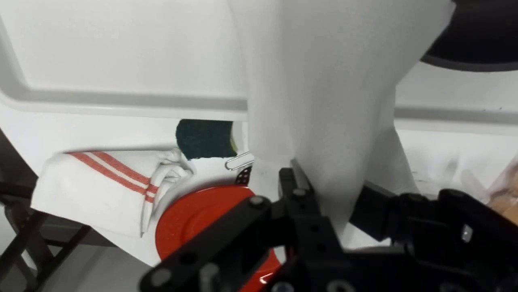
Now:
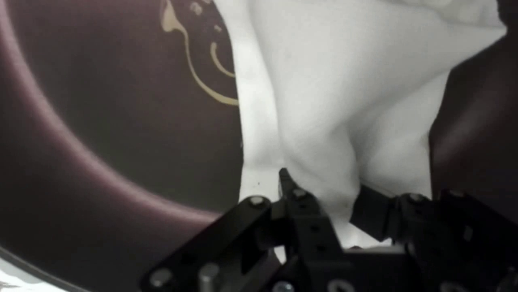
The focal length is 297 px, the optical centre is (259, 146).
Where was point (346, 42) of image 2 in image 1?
out of view
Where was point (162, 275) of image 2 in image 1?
on the gripper
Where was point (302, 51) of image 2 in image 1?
out of view
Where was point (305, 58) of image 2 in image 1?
out of view
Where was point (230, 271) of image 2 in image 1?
on the gripper
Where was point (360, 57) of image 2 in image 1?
out of view
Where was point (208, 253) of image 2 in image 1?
on the gripper
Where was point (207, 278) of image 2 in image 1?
on the gripper
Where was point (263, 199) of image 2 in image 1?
on the gripper
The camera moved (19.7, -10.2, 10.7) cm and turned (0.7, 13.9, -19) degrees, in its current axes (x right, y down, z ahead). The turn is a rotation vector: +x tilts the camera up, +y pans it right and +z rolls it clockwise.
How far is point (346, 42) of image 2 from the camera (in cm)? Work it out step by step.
Same point in image 1: out of view, so can't triangulate
Depth ≈ 11.7 cm
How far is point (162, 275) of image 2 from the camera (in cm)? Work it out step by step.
Same point in image 1: it moves with the camera, so can't triangulate
Depth ≈ 8.2 cm
